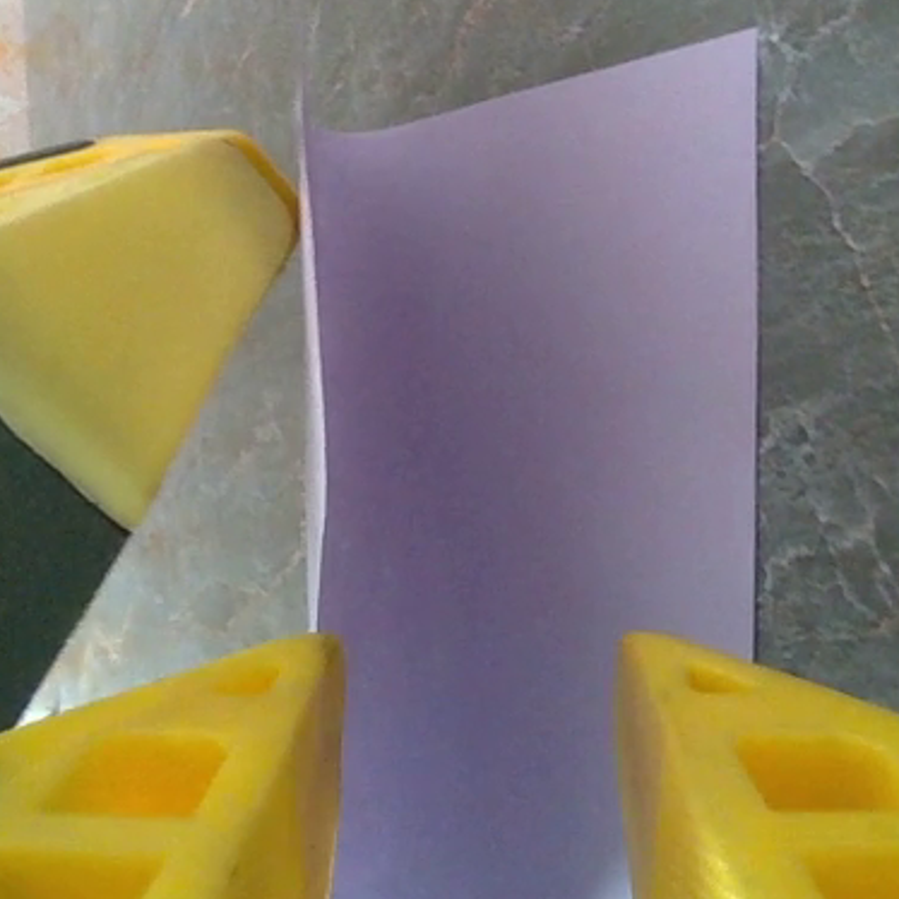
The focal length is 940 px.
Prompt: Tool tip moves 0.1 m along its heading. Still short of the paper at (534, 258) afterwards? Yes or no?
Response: No.

